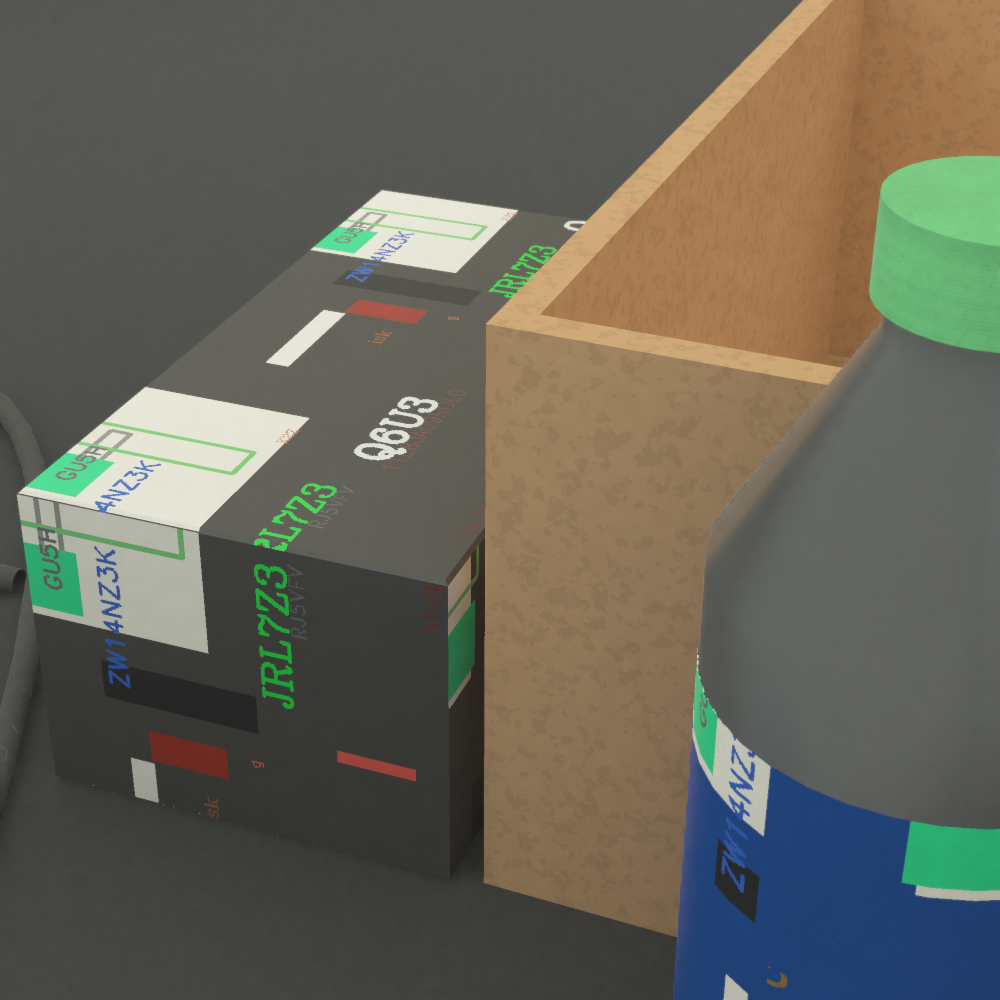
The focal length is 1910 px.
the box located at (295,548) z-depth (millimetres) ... 348
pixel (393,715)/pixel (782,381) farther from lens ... pixel (393,715)
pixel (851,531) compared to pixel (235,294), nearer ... pixel (851,531)
